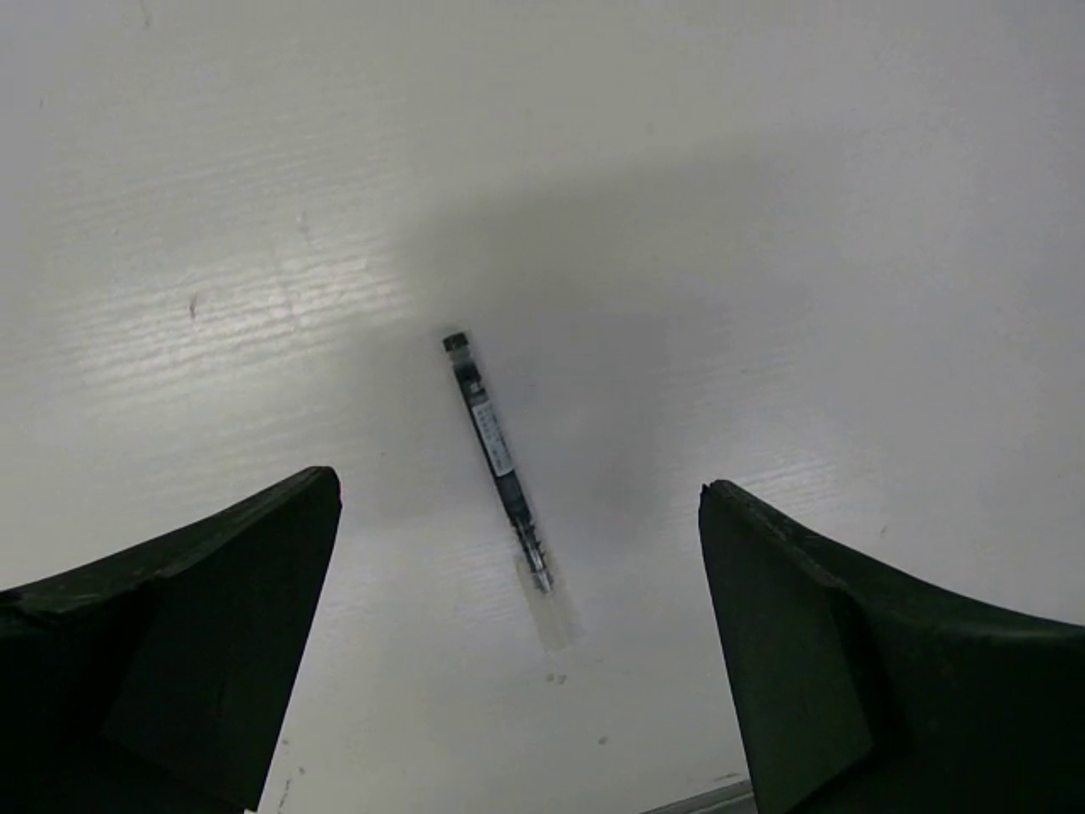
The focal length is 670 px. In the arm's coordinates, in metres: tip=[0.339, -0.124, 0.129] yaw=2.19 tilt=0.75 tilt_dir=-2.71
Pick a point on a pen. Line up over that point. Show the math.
Pen: at (458, 348)
Going straight down, the gripper lands at: (478, 411)
Error right in the image ≈ -0.008 m
Error up in the image ≈ 0.024 m
Image right, in the arm's axes = (cos(yaw), sin(yaw)) = (cos(2.19), sin(2.19)) = (-0.580, 0.814)
Image up, in the arm's axes = (-sin(yaw), cos(yaw)) = (-0.814, -0.580)
Move = error right * image right + error up * image up = -0.008 * (-0.580, 0.814) + 0.024 * (-0.814, -0.580) = (-0.015, -0.020) m
New position = tip + move = (0.339, -0.124) + (-0.015, -0.020) = (0.324, -0.144) m
Length of the move = sqrt((-0.015)^2 + (-0.020)^2) = 0.025 m
Lined up before moving (within 0.02 m)? 0.025 >= 0.02, so no
